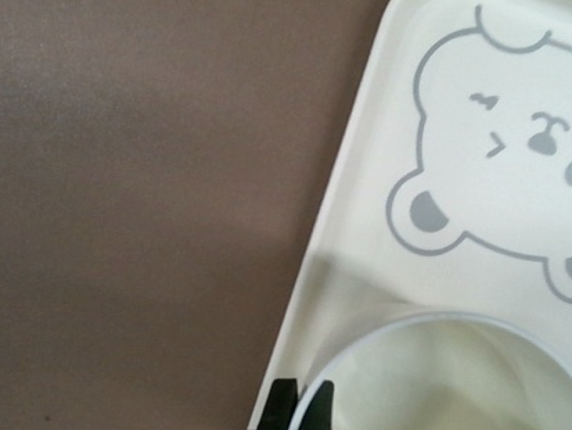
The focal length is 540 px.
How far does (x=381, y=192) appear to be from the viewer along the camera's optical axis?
0.193m

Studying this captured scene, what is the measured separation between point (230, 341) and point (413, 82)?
117 millimetres

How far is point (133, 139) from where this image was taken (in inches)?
7.92

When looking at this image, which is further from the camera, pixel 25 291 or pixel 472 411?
pixel 25 291

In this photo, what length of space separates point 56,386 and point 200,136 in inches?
4.33

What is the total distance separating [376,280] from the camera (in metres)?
0.196

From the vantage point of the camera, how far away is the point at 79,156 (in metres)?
0.203

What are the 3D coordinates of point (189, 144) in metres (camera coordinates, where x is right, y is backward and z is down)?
(-0.035, -0.200, -0.025)

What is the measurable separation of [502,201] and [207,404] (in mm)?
135

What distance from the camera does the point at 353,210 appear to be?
0.194 metres

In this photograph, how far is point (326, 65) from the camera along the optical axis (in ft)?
0.637

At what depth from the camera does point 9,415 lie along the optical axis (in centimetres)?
21.3

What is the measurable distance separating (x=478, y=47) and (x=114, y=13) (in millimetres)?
130

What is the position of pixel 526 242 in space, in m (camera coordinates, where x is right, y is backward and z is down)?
(0.089, -0.191, 0.010)

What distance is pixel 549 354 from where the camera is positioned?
15.3 centimetres

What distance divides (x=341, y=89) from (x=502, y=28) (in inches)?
2.39

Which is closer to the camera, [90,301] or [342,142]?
[342,142]

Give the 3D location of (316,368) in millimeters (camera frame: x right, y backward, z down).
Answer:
(10, -165, 47)

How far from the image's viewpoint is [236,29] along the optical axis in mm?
195

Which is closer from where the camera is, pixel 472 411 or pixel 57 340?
pixel 472 411

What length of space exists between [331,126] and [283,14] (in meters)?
0.043
